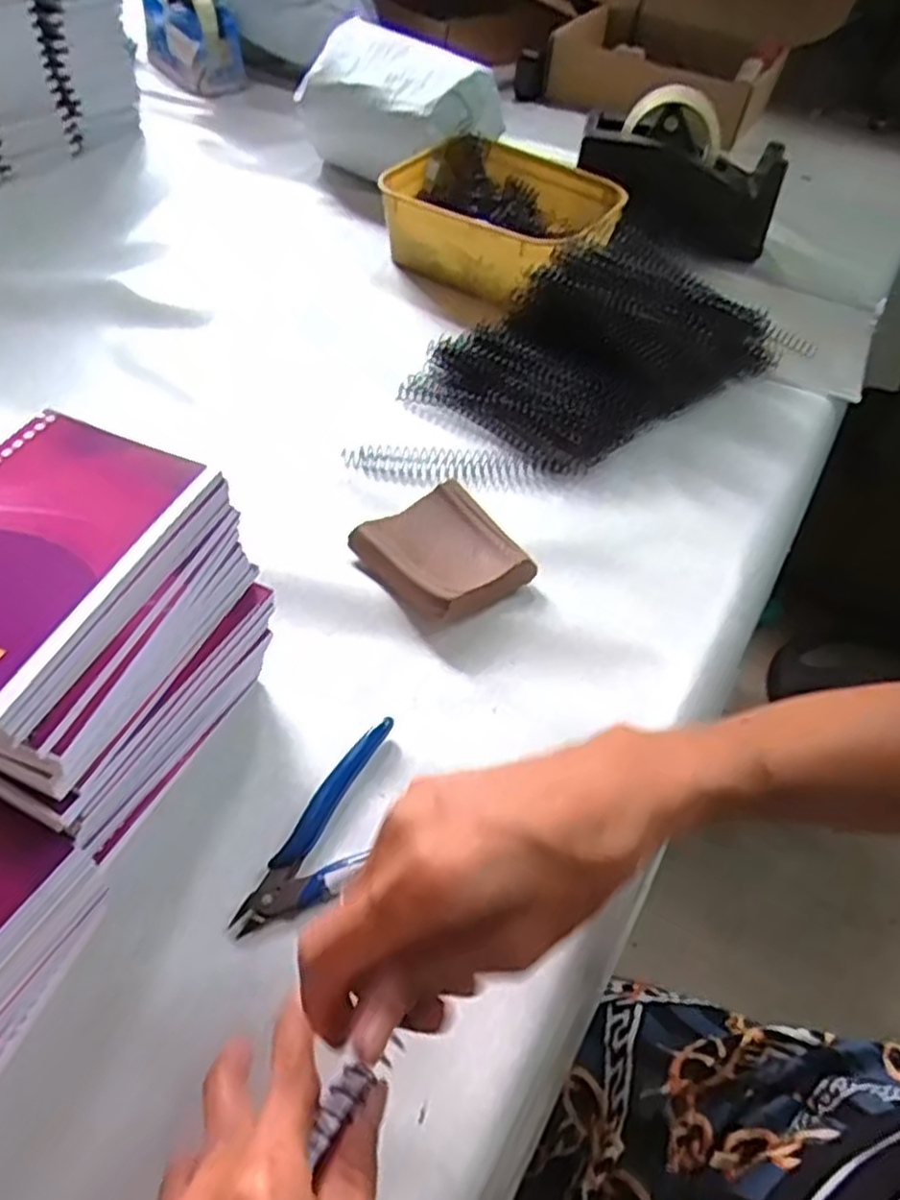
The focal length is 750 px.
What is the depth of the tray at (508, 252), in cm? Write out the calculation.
Edges: (387, 169), (604, 243)
Real span ≈ 21.6 cm
Span in the image = √((604 - 387)² + (243 - 169)²) = 229 px
Distance = focal length · real span / span in the image = 750 · 21.6 / 229 = 70.7 cm
